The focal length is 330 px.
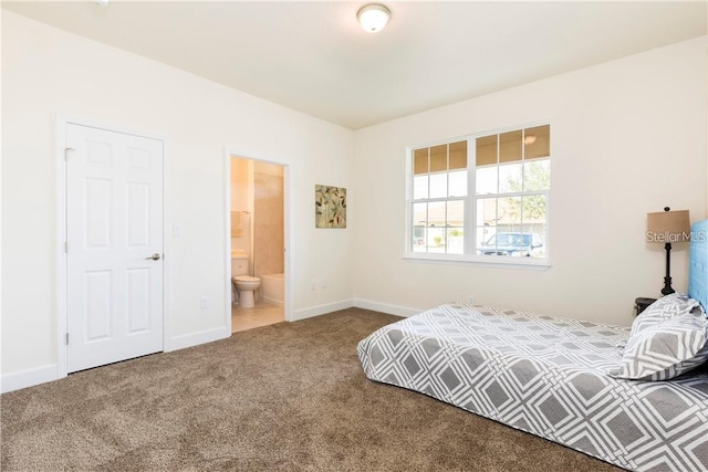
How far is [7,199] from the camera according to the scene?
7.95 feet

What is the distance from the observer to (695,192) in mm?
2727

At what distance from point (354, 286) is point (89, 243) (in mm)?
3341

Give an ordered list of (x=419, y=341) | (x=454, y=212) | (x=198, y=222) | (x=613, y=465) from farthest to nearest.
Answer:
(x=454, y=212)
(x=198, y=222)
(x=419, y=341)
(x=613, y=465)

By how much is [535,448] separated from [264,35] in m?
3.38

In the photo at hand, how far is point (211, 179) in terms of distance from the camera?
357cm

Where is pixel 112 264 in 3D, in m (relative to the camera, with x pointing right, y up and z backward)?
(-2.12, -0.25, -2.93)

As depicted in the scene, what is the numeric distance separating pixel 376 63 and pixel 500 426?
303cm

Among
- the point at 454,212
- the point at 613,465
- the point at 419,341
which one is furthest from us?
the point at 454,212

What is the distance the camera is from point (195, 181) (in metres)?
3.45

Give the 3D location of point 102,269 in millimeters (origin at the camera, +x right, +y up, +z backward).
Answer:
(-2166, -286, -2877)

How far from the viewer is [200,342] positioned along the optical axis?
11.4 feet

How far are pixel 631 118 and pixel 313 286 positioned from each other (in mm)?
3885

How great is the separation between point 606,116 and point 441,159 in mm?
1730

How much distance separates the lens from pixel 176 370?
279cm

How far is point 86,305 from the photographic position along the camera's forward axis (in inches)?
110

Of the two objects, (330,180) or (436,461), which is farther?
(330,180)

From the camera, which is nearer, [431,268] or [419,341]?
[419,341]

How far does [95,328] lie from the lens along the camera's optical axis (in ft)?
9.32

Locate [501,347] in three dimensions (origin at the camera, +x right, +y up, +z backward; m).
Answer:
(0.99, -0.75, -2.24)

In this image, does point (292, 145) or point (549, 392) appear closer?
point (549, 392)

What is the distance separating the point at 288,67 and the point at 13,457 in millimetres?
3325

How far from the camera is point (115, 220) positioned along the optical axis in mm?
2941
